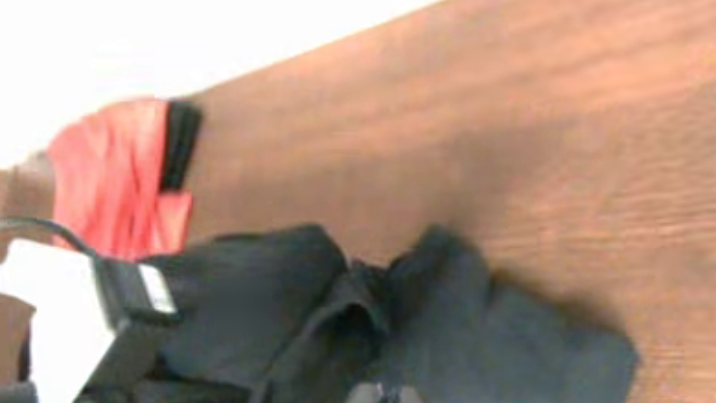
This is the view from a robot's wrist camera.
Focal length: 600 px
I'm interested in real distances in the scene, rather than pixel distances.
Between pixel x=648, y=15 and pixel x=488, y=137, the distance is 0.140 m.
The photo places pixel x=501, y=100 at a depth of 0.462 m.
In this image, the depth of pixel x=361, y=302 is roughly 0.344 m.
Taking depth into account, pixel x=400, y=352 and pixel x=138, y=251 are 0.427 m apart.
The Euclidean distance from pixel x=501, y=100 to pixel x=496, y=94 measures 0.008 m.
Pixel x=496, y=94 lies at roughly 0.467 m from the camera.
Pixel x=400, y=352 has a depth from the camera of 0.358 m.
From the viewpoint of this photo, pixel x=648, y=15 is 0.406 m away.
